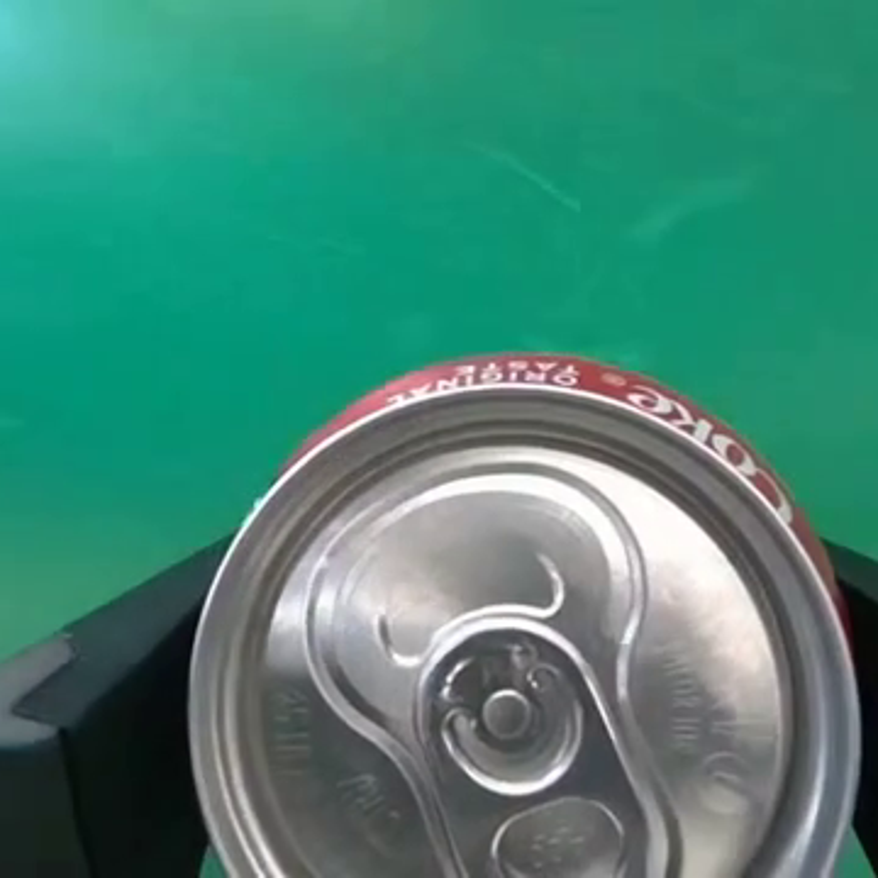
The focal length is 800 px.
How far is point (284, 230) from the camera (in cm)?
26.2
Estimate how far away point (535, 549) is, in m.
0.08
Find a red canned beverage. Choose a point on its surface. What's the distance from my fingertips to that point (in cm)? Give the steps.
Where the fingertips would meet: at (537, 576), depth ≈ 10.9 cm
Red canned beverage: at (525, 671), depth ≈ 8.1 cm
Ahead = object depth − fingertip depth = 8.1 − 10.9 = -2.8 cm
Right of the fingertips ≈ -0.4 cm
Down from the fingertips ≈ 0.5 cm
Straight-line distance = √(ahead² + right² + down²) = √((-2.8)² + (-0.4)² + 0.5²) = 2.9 cm
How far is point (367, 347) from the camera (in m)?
0.25
